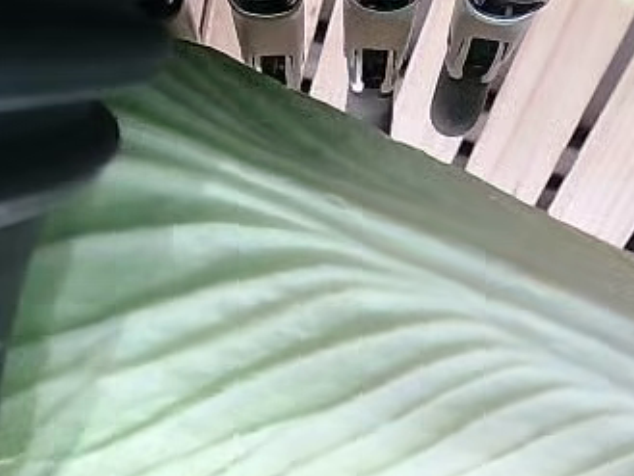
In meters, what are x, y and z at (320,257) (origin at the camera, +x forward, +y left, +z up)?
(0.089, -0.001, -0.003)

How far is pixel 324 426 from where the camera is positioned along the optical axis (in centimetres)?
8.8

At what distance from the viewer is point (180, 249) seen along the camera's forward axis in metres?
0.084

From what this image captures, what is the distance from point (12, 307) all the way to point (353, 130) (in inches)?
2.37

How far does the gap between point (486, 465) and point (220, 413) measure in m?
0.043

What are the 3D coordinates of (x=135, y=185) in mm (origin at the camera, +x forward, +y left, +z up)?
(82, 24, 7)

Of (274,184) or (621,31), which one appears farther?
(621,31)

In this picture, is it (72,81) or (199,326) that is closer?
(72,81)

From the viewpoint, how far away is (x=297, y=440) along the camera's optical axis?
8.8cm

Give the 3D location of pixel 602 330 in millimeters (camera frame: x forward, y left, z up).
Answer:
(103, -49, -16)

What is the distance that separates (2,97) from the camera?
0.177 ft

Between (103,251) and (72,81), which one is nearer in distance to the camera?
(72,81)

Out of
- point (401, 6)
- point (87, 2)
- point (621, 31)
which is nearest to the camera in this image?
point (87, 2)

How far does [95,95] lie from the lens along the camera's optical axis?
0.062 m

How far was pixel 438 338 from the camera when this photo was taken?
9.3 centimetres

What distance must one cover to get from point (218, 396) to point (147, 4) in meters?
0.051

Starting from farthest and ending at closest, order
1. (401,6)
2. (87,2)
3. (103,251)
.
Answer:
1. (401,6)
2. (103,251)
3. (87,2)

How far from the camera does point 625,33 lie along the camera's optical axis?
46.4 centimetres

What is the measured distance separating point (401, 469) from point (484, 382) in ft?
0.062

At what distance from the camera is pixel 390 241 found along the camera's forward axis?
0.093 metres

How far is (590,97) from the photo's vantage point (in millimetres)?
485

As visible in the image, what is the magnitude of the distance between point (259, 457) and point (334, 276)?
0.029m

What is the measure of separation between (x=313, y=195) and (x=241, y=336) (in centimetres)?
2.3
